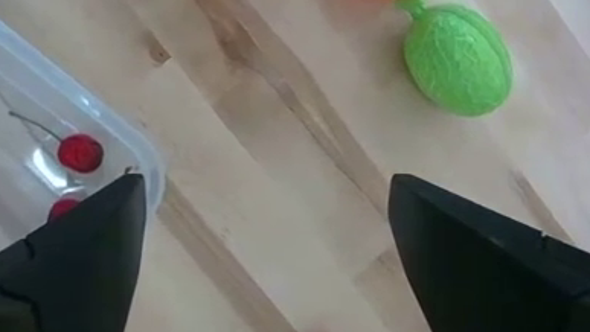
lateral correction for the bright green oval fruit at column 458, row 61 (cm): right 11
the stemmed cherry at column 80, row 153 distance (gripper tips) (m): 0.18
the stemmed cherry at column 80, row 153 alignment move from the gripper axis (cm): left 9, down 6
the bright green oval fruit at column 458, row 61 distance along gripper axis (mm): 170
